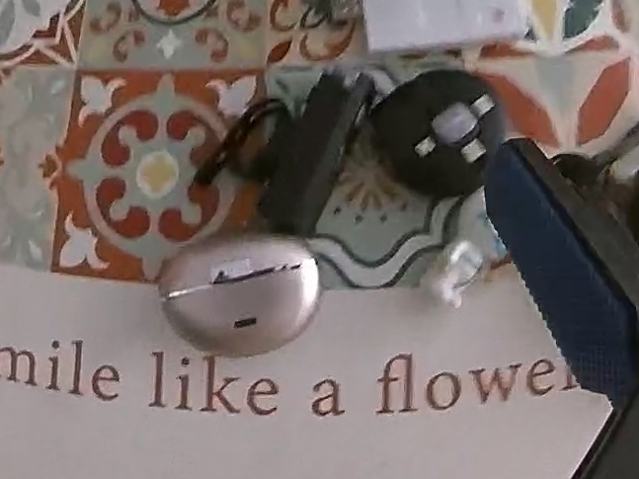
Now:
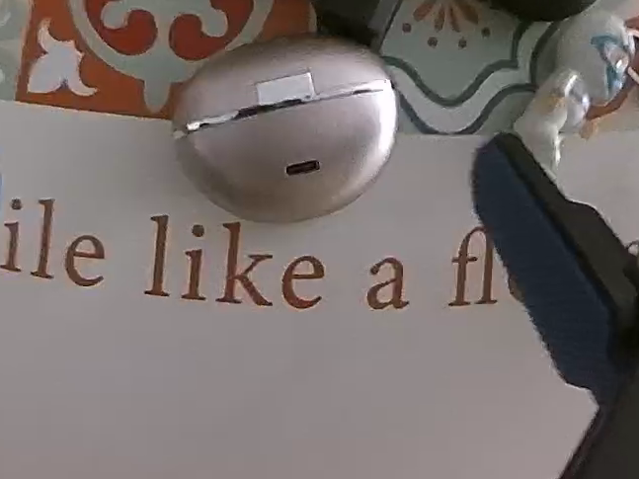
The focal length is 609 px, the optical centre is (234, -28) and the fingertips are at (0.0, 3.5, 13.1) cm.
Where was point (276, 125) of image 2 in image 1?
[229, 292]
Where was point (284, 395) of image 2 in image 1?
[253, 476]
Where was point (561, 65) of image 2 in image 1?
[457, 235]
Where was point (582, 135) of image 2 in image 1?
[484, 282]
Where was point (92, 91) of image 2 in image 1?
[105, 265]
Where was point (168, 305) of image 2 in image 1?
[165, 413]
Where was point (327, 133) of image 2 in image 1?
[266, 297]
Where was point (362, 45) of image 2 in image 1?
[291, 235]
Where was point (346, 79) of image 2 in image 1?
[278, 260]
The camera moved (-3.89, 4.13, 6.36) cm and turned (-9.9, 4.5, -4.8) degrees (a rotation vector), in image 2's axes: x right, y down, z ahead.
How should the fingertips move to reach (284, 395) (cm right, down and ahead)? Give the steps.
Match in image 1: (253, 476)
Lens distortion: too large to triangulate
Depth: about 15.2 cm
Right of the camera: about 1.5 cm
Down from the camera: about 12.9 cm
From the fingertips = (right, down, depth) - fingertips = (1.5, 12.9, 15.2) - (0.0, 3.5, 13.1) = (1.5, 9.4, 2.1) cm
Between the fingers? no
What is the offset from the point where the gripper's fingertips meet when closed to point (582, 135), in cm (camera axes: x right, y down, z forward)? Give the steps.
Match in image 1: (484, 282)
Lens distortion: significant, but it mostly cancels in the depth
With the camera's turn undone = (484, 282) rotated by (9.9, -4.5, 4.8) degrees = (395, 169)
Disparity in x = 395 - 582 = -187 px
Pixels from centre = 395 - 234 = 161 px
Depth = (focal length * move right - pixels from centre * move ahead) / disparity = (609 * (-3.89) - 161 * 6.36) / (-187) = (-2369.01 - 1023.96) / (-187) = -3392.97 / (-187) = 18.1 cm
Right of the camera: about 12.1 cm
Down from the camera: about 5.7 cm
From the fingertips = (right, down, depth) - fingertips = (12.1, 5.7, 18.1) - (0.0, 3.5, 13.1) = (12.1, 2.2, 5.0) cm
Between the fingers? no
